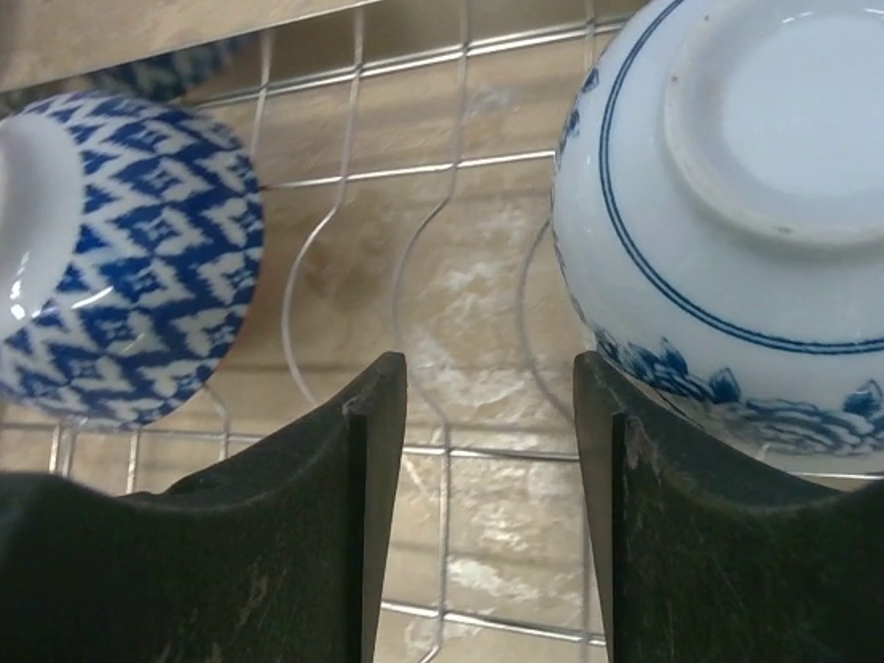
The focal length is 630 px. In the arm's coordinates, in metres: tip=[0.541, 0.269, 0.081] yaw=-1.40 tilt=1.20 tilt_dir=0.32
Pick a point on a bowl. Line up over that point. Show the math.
Bowl: pixel (120, 215)
Spot straight below the gripper: (562, 396)
Offset right in the picture ~ -0.097 m
Offset up in the picture ~ 0.043 m
Picture right, in the arm's axes = (cos(yaw), sin(yaw)) = (cos(-1.40), sin(-1.40)) = (0.170, -0.985)
Picture up, in the arm's axes = (-sin(yaw), cos(yaw)) = (0.985, 0.170)
Move = offset right * picture right + offset up * picture up = -0.097 * (0.170, -0.985) + 0.043 * (0.985, 0.170) = (0.026, 0.103) m
Goal = tip + move = (0.541, 0.269) + (0.026, 0.103) = (0.567, 0.372) m
Distance to move = sqrt(0.026**2 + 0.103**2) = 0.106 m
Lined up before the move (within 0.02 m)? 0.106 >= 0.02, so no
